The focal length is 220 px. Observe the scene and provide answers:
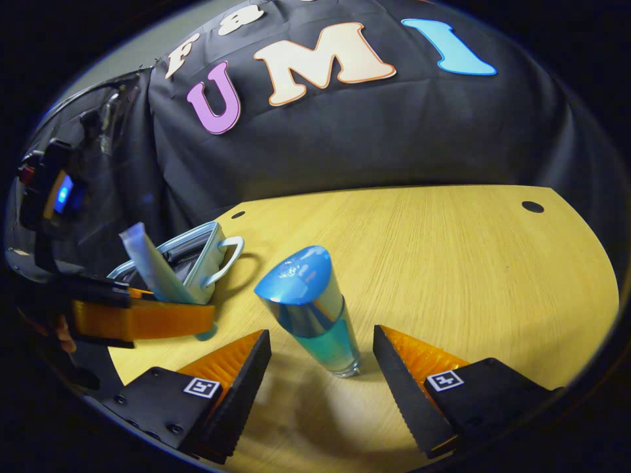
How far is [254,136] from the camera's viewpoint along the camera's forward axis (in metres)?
0.640

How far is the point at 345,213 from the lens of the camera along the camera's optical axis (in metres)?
0.495

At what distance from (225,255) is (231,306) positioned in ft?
0.557

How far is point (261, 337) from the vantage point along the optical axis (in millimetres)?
132

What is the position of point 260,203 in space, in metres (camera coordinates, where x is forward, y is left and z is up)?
(0.833, 0.223, 0.154)

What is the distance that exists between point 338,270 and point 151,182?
1.184 meters

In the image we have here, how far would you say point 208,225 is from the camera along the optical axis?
0.482 m

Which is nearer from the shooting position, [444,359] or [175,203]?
[444,359]

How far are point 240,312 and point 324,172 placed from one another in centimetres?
51.6

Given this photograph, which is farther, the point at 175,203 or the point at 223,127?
the point at 175,203

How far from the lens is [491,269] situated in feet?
0.662

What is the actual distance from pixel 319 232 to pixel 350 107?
1.279 feet

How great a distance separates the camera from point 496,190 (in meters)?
0.362

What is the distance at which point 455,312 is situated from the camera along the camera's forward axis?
179 millimetres

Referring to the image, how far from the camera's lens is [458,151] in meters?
0.403

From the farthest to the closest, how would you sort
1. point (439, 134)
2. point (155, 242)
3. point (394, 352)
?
point (155, 242), point (439, 134), point (394, 352)

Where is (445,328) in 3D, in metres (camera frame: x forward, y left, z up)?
(0.167, -0.133, -0.106)

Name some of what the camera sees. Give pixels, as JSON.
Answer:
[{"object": "blue cap", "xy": [313, 309]}]
